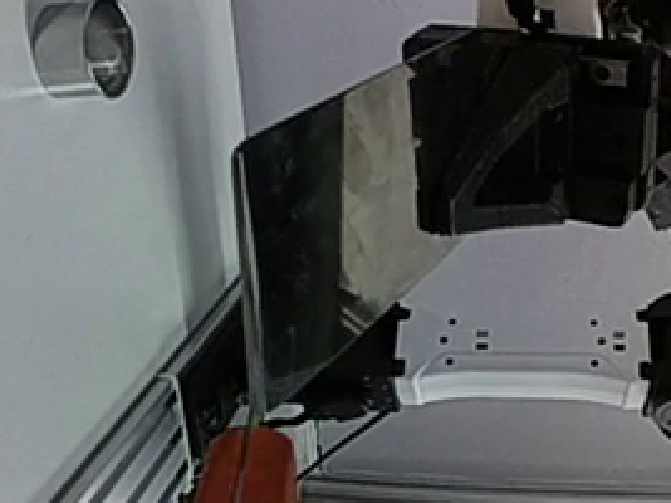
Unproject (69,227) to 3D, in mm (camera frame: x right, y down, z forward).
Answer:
(-155, -14, 483)

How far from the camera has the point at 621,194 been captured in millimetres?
315

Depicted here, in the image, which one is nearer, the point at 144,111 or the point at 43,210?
the point at 43,210

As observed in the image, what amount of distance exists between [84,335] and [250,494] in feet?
1.350

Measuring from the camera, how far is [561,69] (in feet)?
0.971

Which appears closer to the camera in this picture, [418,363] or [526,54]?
[526,54]

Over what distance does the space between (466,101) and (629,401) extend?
14.94 inches

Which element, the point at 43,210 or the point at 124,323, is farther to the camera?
the point at 124,323

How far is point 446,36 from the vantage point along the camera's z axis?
327mm

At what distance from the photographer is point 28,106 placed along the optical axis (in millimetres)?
436

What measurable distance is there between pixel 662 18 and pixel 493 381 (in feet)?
1.120

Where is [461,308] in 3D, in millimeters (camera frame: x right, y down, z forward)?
(126, 56, 852)

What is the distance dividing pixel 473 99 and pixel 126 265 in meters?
0.325

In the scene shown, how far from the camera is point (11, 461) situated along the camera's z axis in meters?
0.421

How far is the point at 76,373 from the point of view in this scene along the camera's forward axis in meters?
0.491

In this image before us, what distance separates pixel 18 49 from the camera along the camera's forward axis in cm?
42.7

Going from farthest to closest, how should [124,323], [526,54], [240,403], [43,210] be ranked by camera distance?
1. [240,403]
2. [124,323]
3. [43,210]
4. [526,54]

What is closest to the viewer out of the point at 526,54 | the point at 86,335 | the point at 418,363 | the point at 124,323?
the point at 526,54

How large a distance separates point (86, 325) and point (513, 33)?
314 millimetres

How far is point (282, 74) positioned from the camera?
0.797m

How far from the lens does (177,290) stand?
0.638 m

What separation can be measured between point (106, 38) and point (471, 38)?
0.760ft

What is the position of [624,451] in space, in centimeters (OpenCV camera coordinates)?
(30.4, 20.6, 84.5)
